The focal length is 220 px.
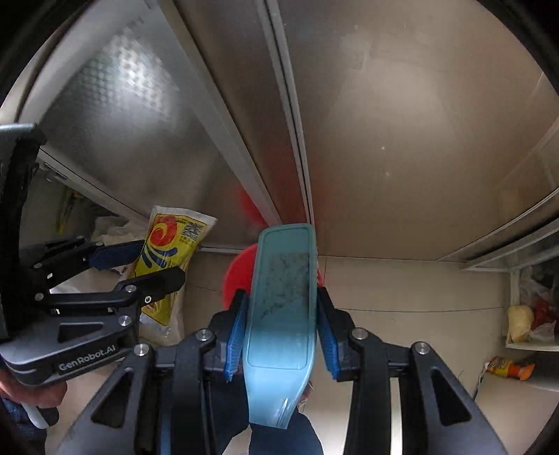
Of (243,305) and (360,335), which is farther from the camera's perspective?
(243,305)

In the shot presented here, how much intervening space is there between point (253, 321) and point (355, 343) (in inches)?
1.94

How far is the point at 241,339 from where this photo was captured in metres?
0.089

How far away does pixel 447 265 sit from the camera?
1.801ft

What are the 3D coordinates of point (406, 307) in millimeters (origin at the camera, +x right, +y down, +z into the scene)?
(386, 208, 545)

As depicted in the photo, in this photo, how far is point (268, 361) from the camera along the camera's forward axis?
8.6 cm

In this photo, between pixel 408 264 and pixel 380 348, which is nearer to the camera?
pixel 380 348

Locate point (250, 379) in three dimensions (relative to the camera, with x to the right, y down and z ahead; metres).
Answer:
(-0.014, 0.064, 0.082)

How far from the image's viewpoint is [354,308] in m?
0.575

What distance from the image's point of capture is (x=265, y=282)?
104mm

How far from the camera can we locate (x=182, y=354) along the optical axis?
61 mm

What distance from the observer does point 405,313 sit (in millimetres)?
540

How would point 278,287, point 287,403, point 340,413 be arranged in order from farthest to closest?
point 340,413 > point 278,287 > point 287,403

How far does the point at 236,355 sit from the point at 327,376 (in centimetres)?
60.2

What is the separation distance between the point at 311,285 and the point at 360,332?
0.035 meters

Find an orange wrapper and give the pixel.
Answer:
(508, 369)

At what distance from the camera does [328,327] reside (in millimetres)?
83

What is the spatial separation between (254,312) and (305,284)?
0.092ft
